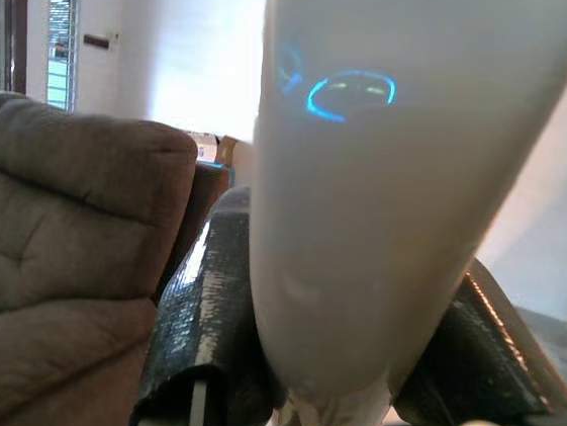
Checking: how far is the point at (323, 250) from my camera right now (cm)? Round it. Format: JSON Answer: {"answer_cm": 7}
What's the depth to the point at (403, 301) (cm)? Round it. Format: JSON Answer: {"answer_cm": 7}
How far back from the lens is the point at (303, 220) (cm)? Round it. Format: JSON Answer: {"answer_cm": 7}
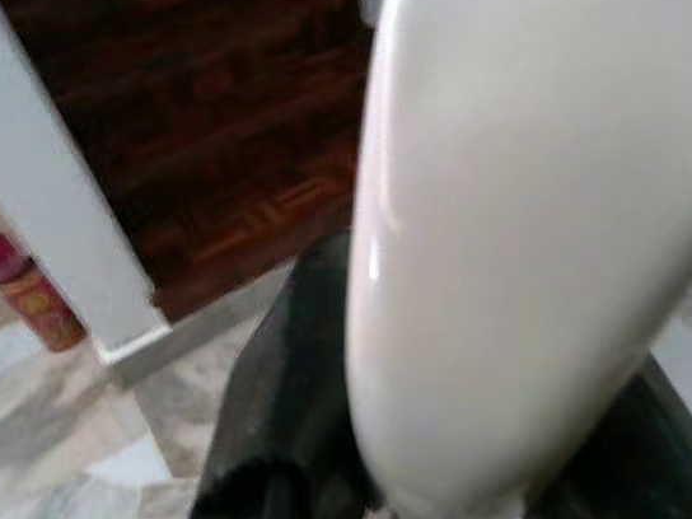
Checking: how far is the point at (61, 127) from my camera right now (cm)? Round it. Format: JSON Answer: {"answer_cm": 83}
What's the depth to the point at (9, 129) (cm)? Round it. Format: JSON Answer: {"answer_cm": 78}
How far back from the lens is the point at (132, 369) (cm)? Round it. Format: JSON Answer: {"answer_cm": 104}
